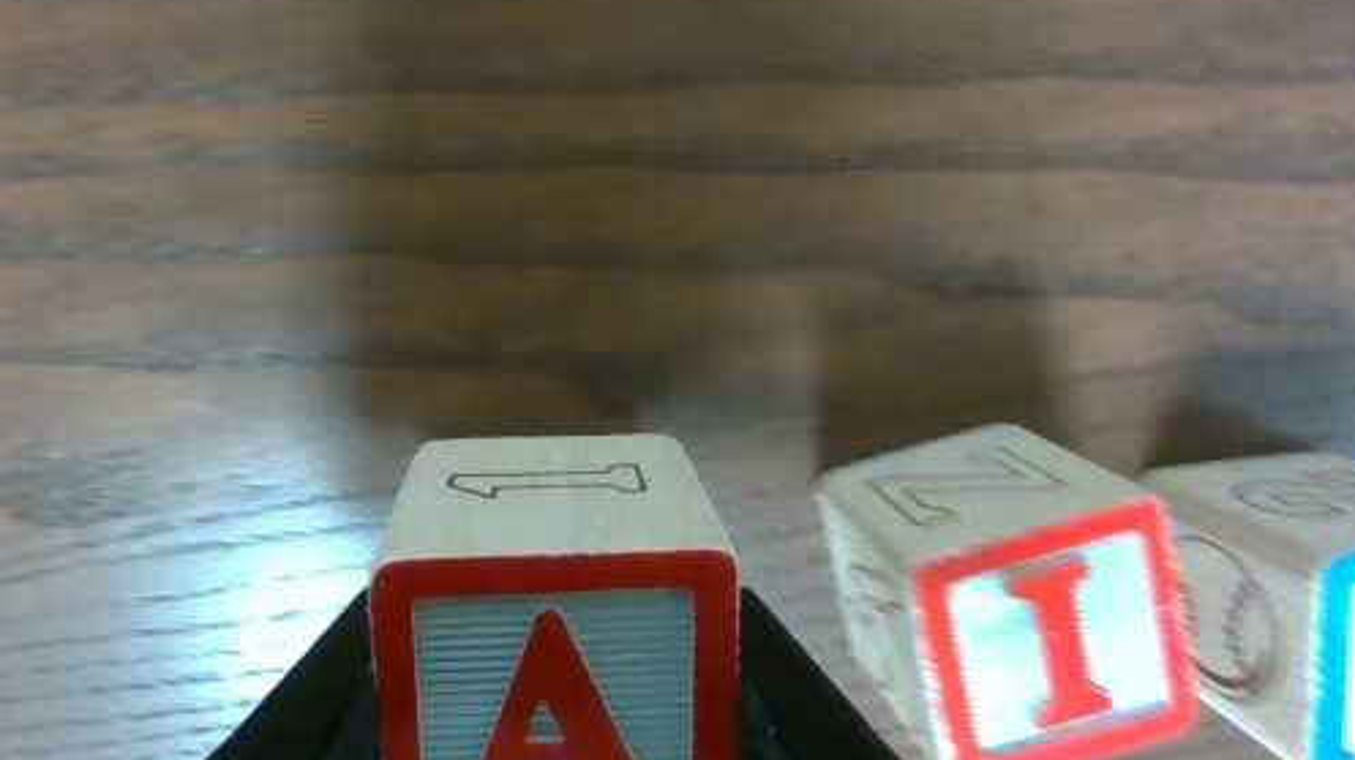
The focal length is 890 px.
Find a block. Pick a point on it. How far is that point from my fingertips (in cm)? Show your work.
Where the fingertips would meet: pixel (542, 633), depth ≈ 9.5 cm
Block: pixel (554, 581), depth ≈ 6.9 cm
Forward = object depth − fingertip depth = 6.9 − 9.5 = -2.6 cm
Right of the fingertips ≈ 0.1 cm
Down from the fingertips ≈ -1.3 cm
Straight-line distance = √(forward² + right² + down²) = √((-2.6)² + 0.1² + (-1.3)²) = 2.9 cm
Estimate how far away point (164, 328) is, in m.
0.117
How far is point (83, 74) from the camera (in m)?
0.112
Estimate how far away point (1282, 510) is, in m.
0.110
